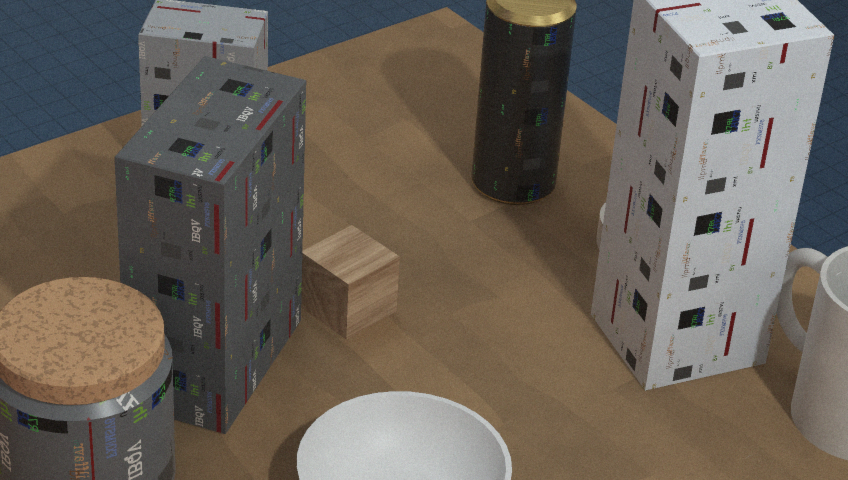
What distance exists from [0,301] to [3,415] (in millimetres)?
190

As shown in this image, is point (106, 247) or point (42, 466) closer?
point (42, 466)

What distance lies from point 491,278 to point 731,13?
9.57 inches

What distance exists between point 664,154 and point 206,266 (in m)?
0.239

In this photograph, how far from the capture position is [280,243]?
102.3 cm

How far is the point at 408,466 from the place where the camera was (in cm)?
99.6

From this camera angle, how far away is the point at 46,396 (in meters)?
0.895

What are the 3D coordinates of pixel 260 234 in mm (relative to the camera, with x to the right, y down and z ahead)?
(-83, -3, 988)

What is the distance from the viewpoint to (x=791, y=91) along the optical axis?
97.0 centimetres

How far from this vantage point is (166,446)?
949 mm

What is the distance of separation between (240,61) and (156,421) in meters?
0.293

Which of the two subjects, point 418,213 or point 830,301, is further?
point 418,213

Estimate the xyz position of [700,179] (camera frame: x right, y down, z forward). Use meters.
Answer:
(0.140, -0.031, 0.982)

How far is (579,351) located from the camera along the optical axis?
3.561ft

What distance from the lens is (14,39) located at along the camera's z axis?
249.1cm

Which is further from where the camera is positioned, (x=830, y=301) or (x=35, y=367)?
(x=830, y=301)

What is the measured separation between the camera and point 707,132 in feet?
3.167
